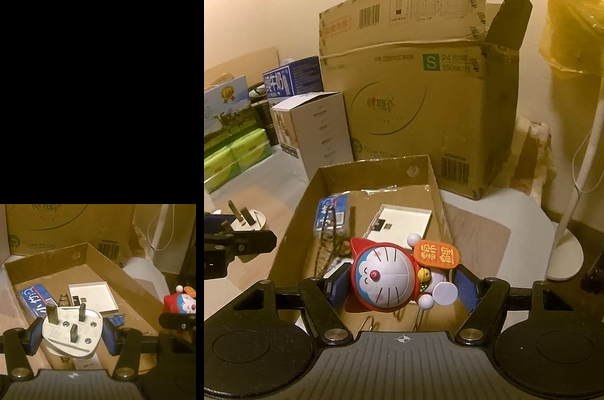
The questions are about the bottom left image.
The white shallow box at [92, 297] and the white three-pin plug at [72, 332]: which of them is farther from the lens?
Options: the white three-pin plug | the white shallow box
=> the white shallow box
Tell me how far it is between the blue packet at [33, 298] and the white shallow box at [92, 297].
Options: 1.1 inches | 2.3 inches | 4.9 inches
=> 4.9 inches
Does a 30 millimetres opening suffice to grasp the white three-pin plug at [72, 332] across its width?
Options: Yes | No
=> No
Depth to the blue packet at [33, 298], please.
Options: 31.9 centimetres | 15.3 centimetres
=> 31.9 centimetres
